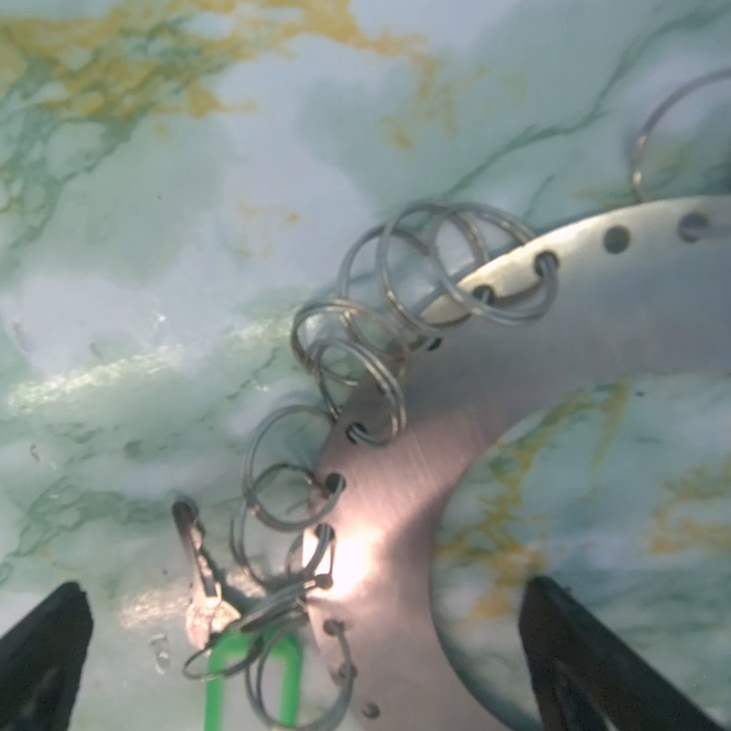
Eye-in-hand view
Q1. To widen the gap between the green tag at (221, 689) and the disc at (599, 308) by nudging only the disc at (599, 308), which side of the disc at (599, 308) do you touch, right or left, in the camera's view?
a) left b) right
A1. a

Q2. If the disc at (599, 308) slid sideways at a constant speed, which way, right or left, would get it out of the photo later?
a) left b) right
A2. a

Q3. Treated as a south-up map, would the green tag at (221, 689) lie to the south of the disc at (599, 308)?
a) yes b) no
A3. b

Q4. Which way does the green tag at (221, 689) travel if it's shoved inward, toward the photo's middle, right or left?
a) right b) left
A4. a

